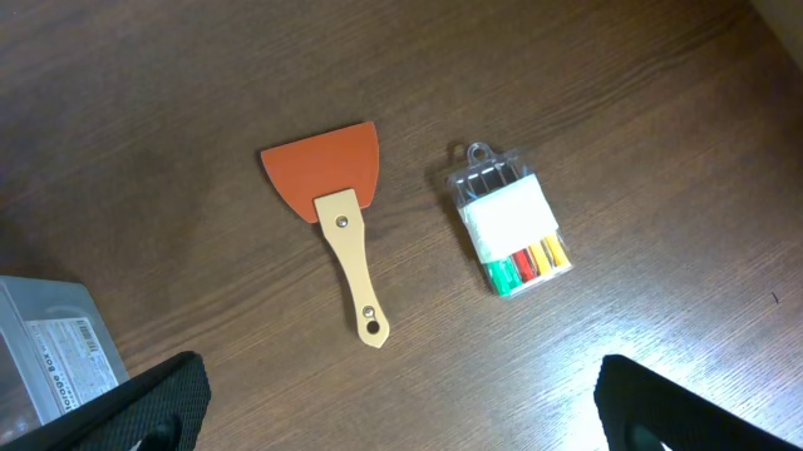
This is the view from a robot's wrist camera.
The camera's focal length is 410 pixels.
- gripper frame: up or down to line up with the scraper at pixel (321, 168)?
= Down.
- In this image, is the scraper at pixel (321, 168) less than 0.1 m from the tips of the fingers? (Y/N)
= N.
